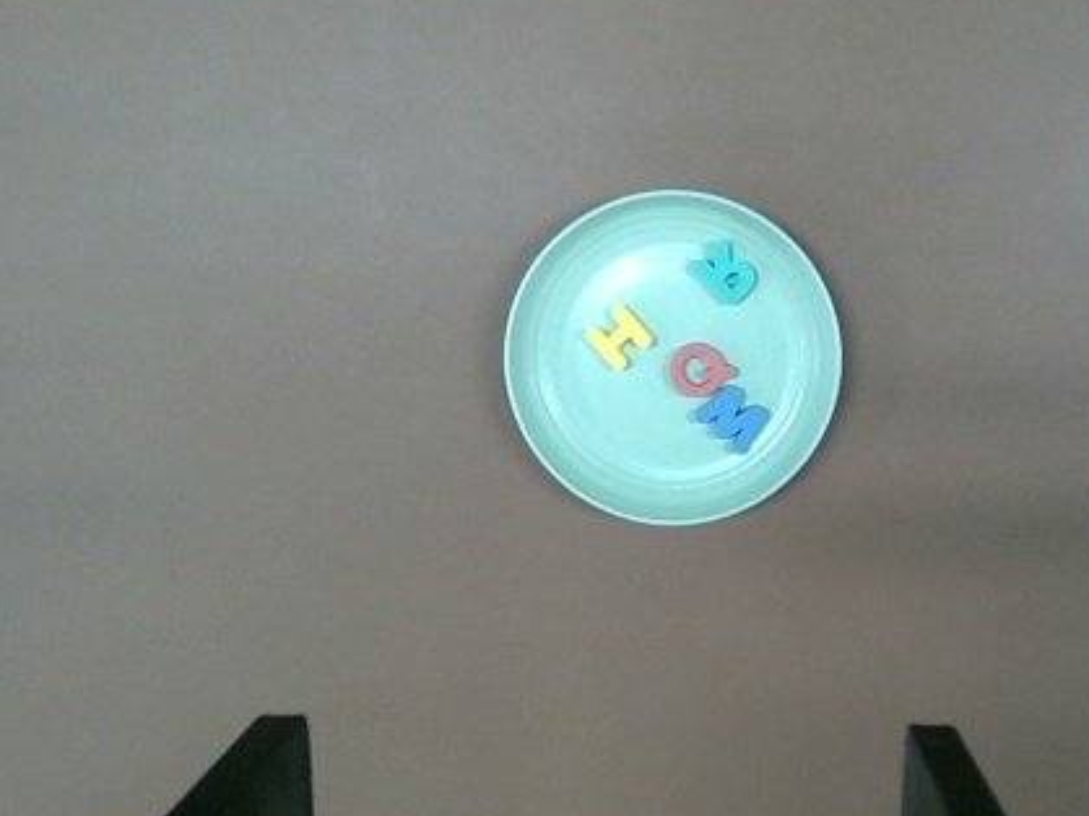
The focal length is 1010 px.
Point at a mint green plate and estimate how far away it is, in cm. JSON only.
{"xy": [622, 440], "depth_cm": 62.5}
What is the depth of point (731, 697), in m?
0.652
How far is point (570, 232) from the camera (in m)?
0.587
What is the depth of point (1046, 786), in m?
0.655
